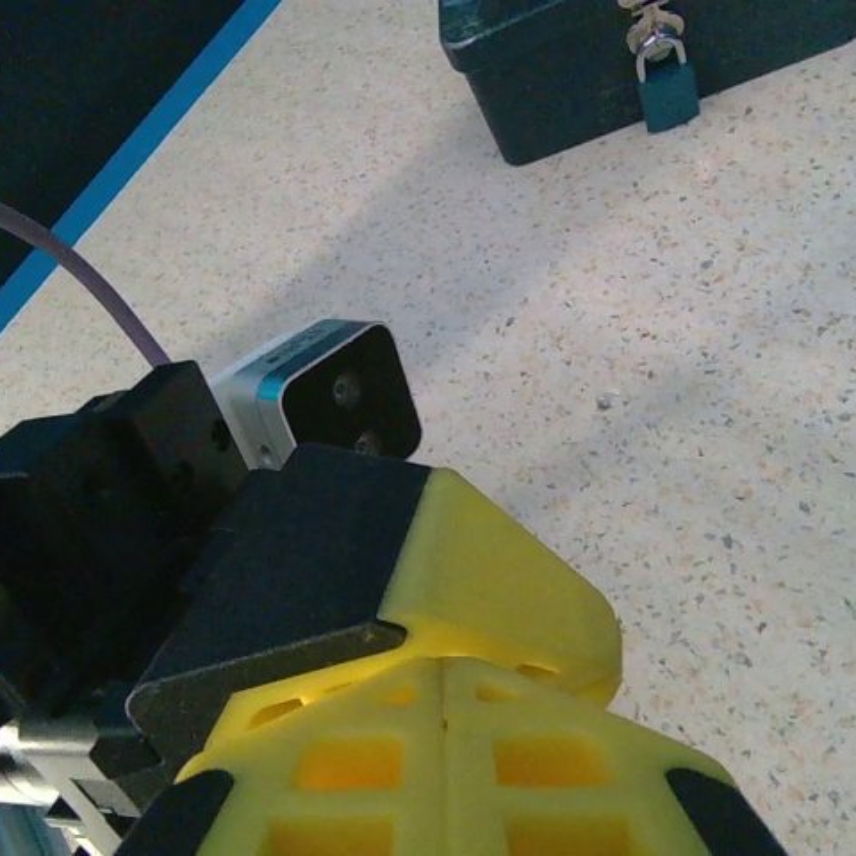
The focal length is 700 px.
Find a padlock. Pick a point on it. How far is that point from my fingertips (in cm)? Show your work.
Where the fingertips would meet: pixel (446, 694), depth: about 9.3 cm
Padlock: pixel (669, 90), depth: about 30.9 cm
Forward = object depth - fingertip depth = 30.9 - 9.3 = 21.6 cm
Right of the fingertips: about 10.3 cm
Down from the fingertips: about -18.9 cm
Distance = sqrt(forward^2 + right^2 + down^2) = sqrt(21.6^2 + 10.3^2 + (-18.9)^2) = 30.5 cm
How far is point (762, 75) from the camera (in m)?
0.315
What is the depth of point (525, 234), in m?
0.337
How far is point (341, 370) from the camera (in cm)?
17.9
